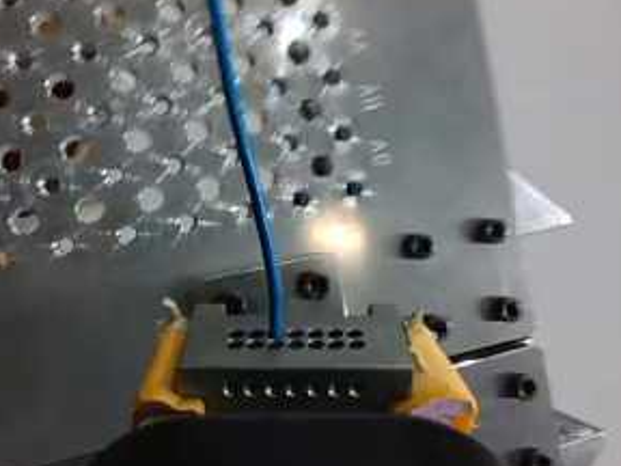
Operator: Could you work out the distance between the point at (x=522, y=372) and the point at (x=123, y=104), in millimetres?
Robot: Estimated: 174 millimeters.
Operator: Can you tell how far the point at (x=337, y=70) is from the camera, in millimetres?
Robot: I'd say 231 millimeters.
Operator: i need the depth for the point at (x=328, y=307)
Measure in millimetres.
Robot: Somewhere near 225 millimeters.
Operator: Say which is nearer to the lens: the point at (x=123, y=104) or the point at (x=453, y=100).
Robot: The point at (x=123, y=104) is the nearer one.
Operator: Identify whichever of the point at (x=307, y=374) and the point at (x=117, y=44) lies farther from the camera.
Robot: The farther one is the point at (x=117, y=44).
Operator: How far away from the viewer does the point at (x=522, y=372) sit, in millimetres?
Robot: It's roughly 249 millimeters from the lens.
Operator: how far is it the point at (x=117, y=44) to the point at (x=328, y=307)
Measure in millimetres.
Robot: My estimate is 112 millimeters.
